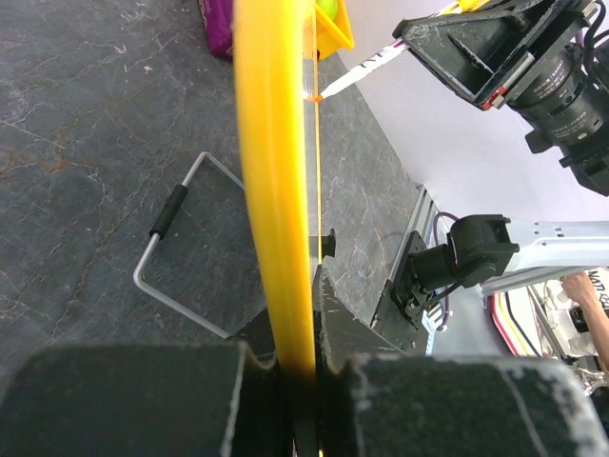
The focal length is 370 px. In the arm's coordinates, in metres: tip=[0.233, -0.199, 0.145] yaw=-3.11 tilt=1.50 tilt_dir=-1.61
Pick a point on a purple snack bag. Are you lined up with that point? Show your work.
Purple snack bag: pixel (223, 37)
Spot straight below the gripper: (142, 351)
Error right in the image ≈ -0.008 m (measured parallel to the ground, though from here the point appears right of the landing spot)
Error up in the image ≈ 0.316 m
Image right, in the arm's axes = (cos(yaw), sin(yaw)) = (cos(-3.11), sin(-3.11)) = (-1.000, -0.032)
Image up, in the arm's axes = (-sin(yaw), cos(yaw)) = (0.032, -1.000)
Move = error right × image right + error up × image up = -0.008 × (-1.000, -0.032) + 0.316 × (0.032, -1.000) = (0.018, -0.316) m
Goal = tip + move = (0.233, -0.199) + (0.018, -0.316) = (0.251, -0.515) m
Distance to move = √(0.018² + (-0.316)²) = 0.317 m
Lined up (within 0.02 m)? 0.317 ≥ 0.02, so no
